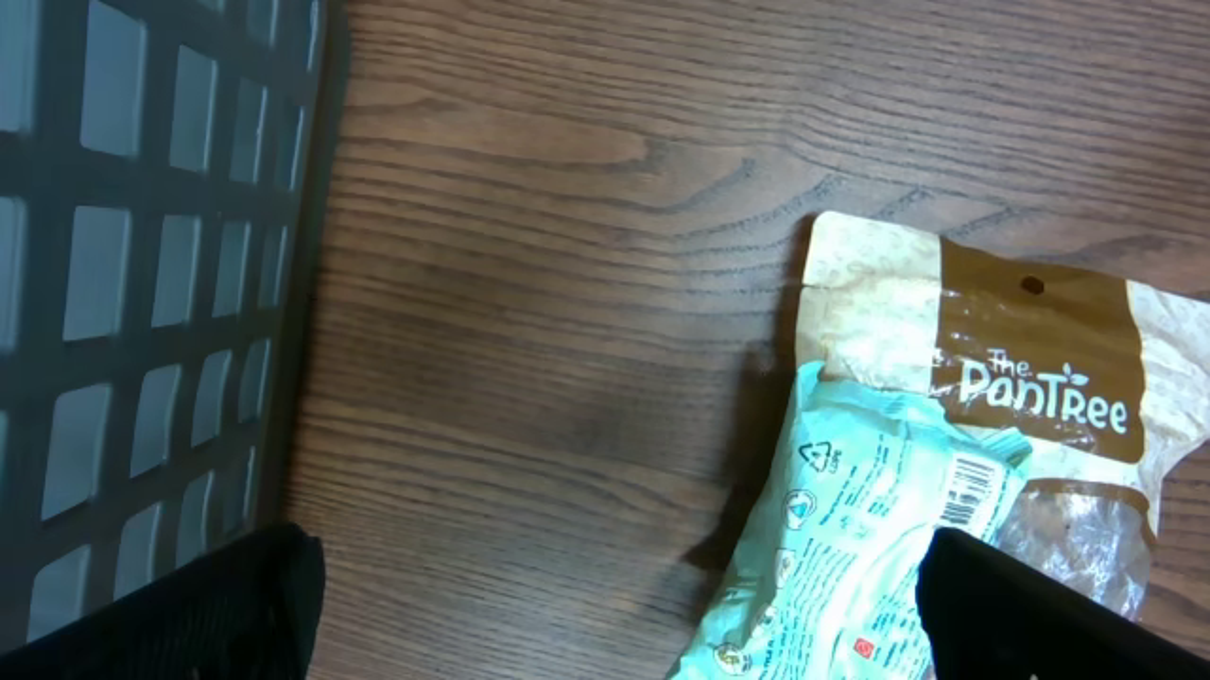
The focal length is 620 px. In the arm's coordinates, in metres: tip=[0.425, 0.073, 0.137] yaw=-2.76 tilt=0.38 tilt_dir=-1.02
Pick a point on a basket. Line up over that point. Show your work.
Basket: at (131, 284)
Going straight down, the gripper lands at: (630, 398)
Error right in the picture ≈ -0.103 m
Error up in the picture ≈ 0.042 m
Picture right, in the arm's axes = (cos(yaw), sin(yaw)) = (cos(-2.76), sin(-2.76)) = (-0.928, -0.372)
Picture up, in the arm's axes = (-sin(yaw), cos(yaw)) = (0.372, -0.928)
Move = error right * picture right + error up * picture up = -0.103 * (-0.928, -0.372) + 0.042 * (0.372, -0.928) = (0.111, -0.001) m
Target = tip + move = (0.425, 0.073) + (0.111, -0.001) = (0.536, 0.072) m
Distance to move = sqrt(0.111^2 + (-0.001)^2) = 0.111 m
Already lined up (within 0.02 m)? 0.111 >= 0.02, so no
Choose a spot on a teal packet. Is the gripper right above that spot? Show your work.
Teal packet: at (853, 548)
Going straight down, the gripper lands at: (630, 398)
Error right in the picture ≈ 0.070 m
Error up in the picture ≈ -0.037 m
Picture right, in the arm's axes = (cos(yaw), sin(yaw)) = (cos(-2.76), sin(-2.76)) = (-0.928, -0.372)
Picture up, in the arm's axes = (-sin(yaw), cos(yaw)) = (0.372, -0.928)
Move = error right * picture right + error up * picture up = 0.070 * (-0.928, -0.372) + (-0.037) * (0.372, -0.928) = (-0.079, 0.008) m
Target = tip + move = (0.425, 0.073) + (-0.079, 0.008) = (0.346, 0.081) m
Distance to move = sqrt((-0.079)^2 + 0.008^2) = 0.079 m
Lined up (within 0.02 m)? 0.079 >= 0.02, so no
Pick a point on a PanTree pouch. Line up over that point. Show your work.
PanTree pouch: at (1059, 378)
Going straight down, the gripper lands at: (630, 398)
Error right in the picture ≈ 0.137 m
Error up in the picture ≈ 0.014 m
Picture right, in the arm's axes = (cos(yaw), sin(yaw)) = (cos(-2.76), sin(-2.76)) = (-0.928, -0.372)
Picture up, in the arm's axes = (-sin(yaw), cos(yaw)) = (0.372, -0.928)
Move = error right * picture right + error up * picture up = 0.137 * (-0.928, -0.372) + 0.014 * (0.372, -0.928) = (-0.122, -0.064) m
Target = tip + move = (0.425, 0.073) + (-0.122, -0.064) = (0.303, 0.009) m
Distance to move = sqrt((-0.122)^2 + (-0.064)^2) = 0.138 m
Already lined up (within 0.02 m)? 0.138 >= 0.02, so no
